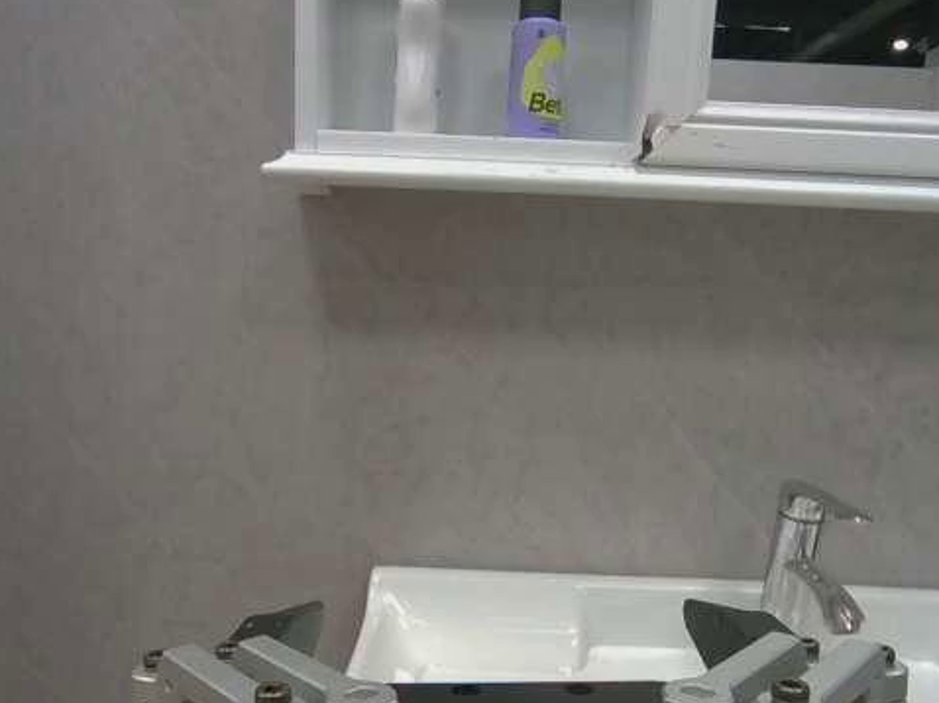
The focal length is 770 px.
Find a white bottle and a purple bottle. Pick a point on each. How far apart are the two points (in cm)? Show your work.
White bottle: at (419, 26), depth ≈ 61.6 cm
Purple bottle: at (537, 65), depth ≈ 60.6 cm
Difference in the image plane ≈ 10.1 cm
Depth difference = 61.6 − 60.6 = 1.0 cm
Distance = √(difference in the image plane² + depth difference²) = √(10.1² + 1.0²) = 10.1 cm
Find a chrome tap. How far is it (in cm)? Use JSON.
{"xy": [804, 507], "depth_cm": 67.2}
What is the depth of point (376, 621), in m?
0.726
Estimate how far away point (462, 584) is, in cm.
77.0
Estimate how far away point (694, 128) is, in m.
0.588
